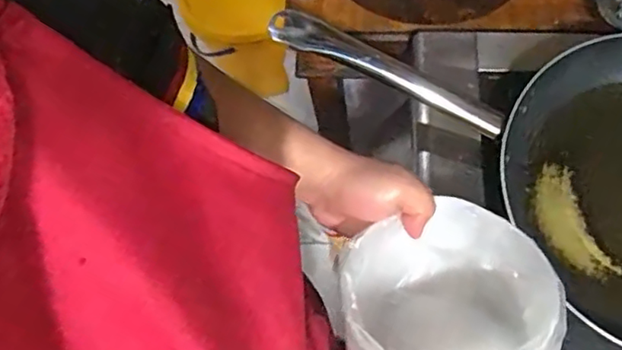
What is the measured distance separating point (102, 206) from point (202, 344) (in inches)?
2.84

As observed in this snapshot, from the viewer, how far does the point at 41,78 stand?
8.03 inches

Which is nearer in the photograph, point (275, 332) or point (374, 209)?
point (275, 332)

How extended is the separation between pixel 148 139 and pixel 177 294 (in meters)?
0.060

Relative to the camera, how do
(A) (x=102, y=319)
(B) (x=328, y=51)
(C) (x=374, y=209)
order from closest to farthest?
(A) (x=102, y=319)
(C) (x=374, y=209)
(B) (x=328, y=51)

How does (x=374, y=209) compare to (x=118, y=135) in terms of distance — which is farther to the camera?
(x=374, y=209)

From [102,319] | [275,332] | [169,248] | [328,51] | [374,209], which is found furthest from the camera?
[328,51]

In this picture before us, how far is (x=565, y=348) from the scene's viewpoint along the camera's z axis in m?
0.530

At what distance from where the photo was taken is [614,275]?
1.742ft

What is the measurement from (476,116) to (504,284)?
15.3cm

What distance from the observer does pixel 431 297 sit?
0.519 metres

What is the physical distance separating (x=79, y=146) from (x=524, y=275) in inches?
12.94

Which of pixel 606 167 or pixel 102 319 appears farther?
pixel 606 167

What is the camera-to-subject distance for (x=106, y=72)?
0.732 ft

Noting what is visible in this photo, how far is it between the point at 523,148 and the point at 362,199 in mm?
262

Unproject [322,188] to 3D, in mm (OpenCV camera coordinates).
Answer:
(10, 9, 447)

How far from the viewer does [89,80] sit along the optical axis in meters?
0.218

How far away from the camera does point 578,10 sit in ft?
2.201

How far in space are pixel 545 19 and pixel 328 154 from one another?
0.384m

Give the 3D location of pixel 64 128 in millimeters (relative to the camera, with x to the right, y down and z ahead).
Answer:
(-82, -16, 213)

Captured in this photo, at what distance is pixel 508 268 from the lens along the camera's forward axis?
17.70 inches

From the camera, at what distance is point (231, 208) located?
0.891ft

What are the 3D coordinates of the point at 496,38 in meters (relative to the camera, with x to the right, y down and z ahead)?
(0.205, -0.151, 0.641)
